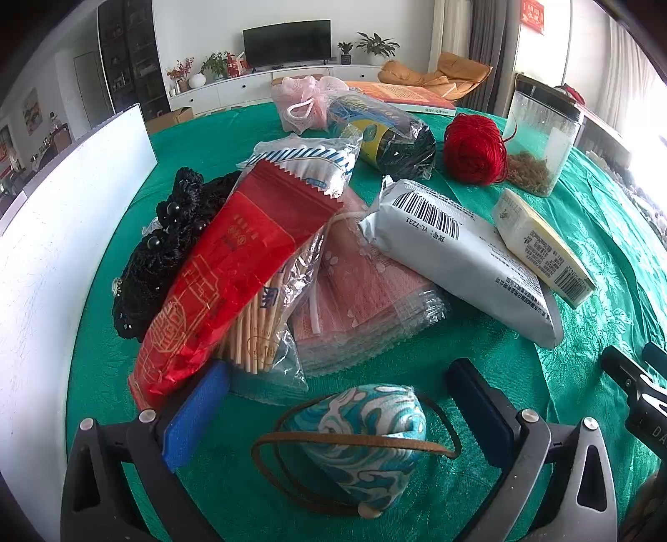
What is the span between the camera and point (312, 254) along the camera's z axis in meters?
0.126

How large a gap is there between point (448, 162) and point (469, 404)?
203 mm

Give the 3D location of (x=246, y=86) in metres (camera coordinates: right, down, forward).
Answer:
(-0.909, -1.983, 1.862)

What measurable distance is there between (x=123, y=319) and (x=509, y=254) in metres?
0.189

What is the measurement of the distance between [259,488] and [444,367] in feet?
0.332

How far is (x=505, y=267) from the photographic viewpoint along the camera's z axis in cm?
9.7

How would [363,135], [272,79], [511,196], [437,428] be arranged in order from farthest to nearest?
[272,79] → [363,135] → [511,196] → [437,428]

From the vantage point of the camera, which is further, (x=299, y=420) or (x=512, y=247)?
(x=512, y=247)

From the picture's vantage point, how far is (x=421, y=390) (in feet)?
0.349

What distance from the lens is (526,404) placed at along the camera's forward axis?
0.312ft

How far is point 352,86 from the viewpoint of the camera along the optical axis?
0.370 meters

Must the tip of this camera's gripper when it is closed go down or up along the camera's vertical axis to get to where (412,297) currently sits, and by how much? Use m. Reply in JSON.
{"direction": "up", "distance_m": 0.030}

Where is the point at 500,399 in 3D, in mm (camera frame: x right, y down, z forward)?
(57, 39, 70)

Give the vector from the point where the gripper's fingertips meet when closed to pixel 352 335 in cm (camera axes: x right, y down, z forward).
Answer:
(0.7, -1.3, -1.9)

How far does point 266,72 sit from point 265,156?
2692 mm

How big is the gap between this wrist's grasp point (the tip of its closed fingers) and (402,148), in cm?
15.3

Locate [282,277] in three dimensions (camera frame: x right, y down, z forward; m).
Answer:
(-0.026, -0.004, 0.117)

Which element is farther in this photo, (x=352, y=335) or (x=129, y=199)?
(x=129, y=199)

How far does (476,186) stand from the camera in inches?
8.16

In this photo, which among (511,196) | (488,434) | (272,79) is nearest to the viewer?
(488,434)

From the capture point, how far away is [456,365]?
100mm

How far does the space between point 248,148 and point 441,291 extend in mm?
265

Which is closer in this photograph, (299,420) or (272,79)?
(299,420)

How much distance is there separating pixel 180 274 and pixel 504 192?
18.2 cm

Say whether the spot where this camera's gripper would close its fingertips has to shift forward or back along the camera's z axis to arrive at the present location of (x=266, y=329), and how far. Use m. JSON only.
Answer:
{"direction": "back", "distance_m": 0.021}

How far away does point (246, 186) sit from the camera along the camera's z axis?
7.4 cm

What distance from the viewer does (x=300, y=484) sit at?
0.082 meters
